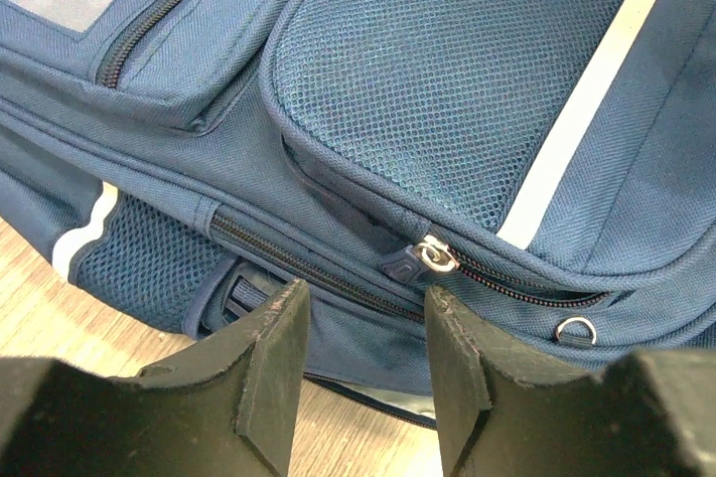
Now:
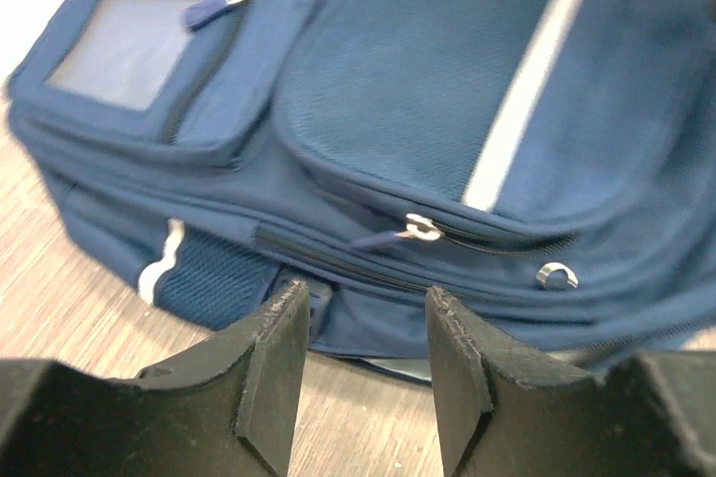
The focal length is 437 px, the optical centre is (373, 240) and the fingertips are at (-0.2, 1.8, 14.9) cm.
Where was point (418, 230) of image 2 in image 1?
[427, 255]
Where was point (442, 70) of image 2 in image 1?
[485, 59]
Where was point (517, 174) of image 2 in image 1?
[563, 211]
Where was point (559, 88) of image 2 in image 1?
[621, 113]
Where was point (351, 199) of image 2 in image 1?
[344, 198]
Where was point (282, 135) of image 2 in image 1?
[268, 101]
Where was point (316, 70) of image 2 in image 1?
[323, 23]
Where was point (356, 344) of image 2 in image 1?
[318, 364]
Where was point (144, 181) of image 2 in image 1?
[70, 127]
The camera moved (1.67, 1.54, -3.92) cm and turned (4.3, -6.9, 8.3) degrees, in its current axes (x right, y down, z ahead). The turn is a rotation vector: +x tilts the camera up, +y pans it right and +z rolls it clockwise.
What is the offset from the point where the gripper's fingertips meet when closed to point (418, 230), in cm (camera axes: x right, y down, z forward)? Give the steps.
Same point in image 1: (427, 255)
Lens distortion: small
Corrected for the turn = (427, 255) rotated by (-4.3, 6.9, -8.3) degrees = (486, 277)
Parallax in x = 486 - 418 = 68 px
Pixels from centre = 486 - 373 = 113 px
Depth = (focal length * move right - pixels from centre * move ahead) / parallax = (437 * 1.67 - 113 * (-3.92)) / 68 = (729.79 - (-442.96)) / 68 = 1172.75 / 68 = 17.2 cm
Right of the camera = (x - centre x) * depth / focal length = (418 - 373) * 17.2 / 437 = 1.8 cm
Down from the camera = (y - centre y) * depth / focal length = (230 - 240) * 17.2 / 437 = -0.4 cm
Offset = (right, down, depth) - fingertips = (1.8, -0.4, 17.2) - (-0.2, 1.8, 14.9) = (2.0, -2.2, 2.3) cm
Would closing now pinch that exact spot? no
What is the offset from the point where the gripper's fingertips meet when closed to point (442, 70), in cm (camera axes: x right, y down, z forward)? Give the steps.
Same point in image 1: (485, 59)
Lens distortion: small
Corrected for the turn = (485, 59) rotated by (-4.3, 6.9, -8.3) degrees = (513, 73)
Parallax in x = 513 - 442 = 71 px
Pixels from centre = 513 - 373 = 140 px
Depth = (focal length * move right - pixels from centre * move ahead) / parallax = (437 * 1.67 - 140 * (-3.92)) / 71 = (729.79 - (-548.8)) / 71 = 1278.59 / 71 = 18.0 cm
Right of the camera = (x - centre x) * depth / focal length = (442 - 373) * 18.0 / 437 = 2.8 cm
Down from the camera = (y - centre y) * depth / focal length = (70 - 240) * 18.0 / 437 = -7.0 cm
Offset = (right, down, depth) - fingertips = (2.8, -7.0, 18.0) - (-0.2, 1.8, 14.9) = (3.0, -8.8, 3.1) cm
Would closing now pinch that exact spot? no
